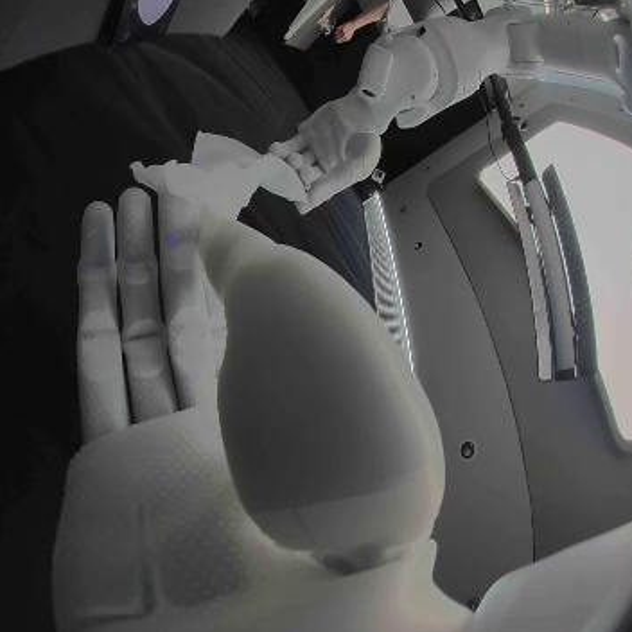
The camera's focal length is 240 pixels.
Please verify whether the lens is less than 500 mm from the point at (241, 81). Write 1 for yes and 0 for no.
0
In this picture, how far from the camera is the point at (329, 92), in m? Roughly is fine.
It's 2.12 m away.
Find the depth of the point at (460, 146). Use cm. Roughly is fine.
217 cm or so.
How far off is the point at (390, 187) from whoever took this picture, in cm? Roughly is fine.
Approximately 287 cm.
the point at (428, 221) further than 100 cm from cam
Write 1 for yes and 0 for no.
1
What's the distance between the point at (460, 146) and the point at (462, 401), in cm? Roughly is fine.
That's roughly 215 cm.
